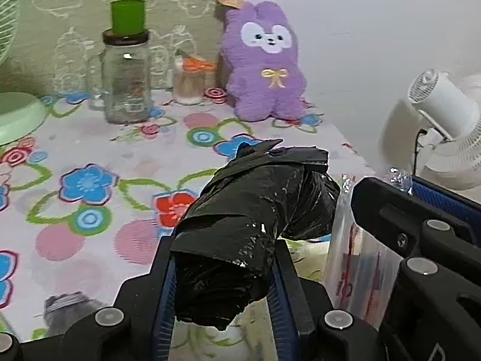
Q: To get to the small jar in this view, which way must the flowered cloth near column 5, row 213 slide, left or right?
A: right
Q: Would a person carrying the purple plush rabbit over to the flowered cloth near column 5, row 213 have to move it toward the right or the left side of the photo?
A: left
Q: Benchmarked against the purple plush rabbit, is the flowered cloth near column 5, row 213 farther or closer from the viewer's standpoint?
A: closer
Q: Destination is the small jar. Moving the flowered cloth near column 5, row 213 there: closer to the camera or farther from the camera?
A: farther
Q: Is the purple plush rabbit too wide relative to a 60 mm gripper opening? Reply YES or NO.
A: YES
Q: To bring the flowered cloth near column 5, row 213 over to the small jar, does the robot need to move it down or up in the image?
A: up
